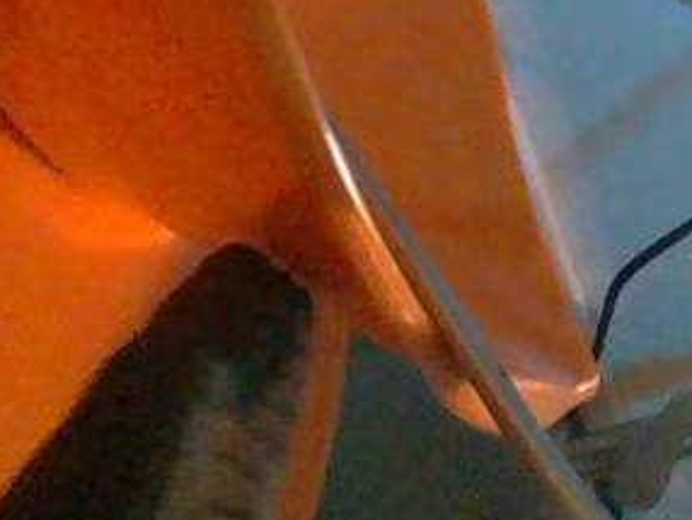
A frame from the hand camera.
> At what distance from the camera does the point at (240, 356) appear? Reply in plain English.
The point at (240, 356) sits about 8.1 centimeters away.
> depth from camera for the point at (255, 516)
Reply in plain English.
Roughly 7.7 centimeters.
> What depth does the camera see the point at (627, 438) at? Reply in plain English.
49.0 centimeters, roughly.
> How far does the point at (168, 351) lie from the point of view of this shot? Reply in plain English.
Somewhere near 7.9 centimeters.
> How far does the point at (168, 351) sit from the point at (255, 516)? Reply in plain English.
The distance is about 1.4 centimeters.
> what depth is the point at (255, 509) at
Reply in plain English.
Looks like 7.7 centimeters.
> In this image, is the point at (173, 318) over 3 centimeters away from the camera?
yes
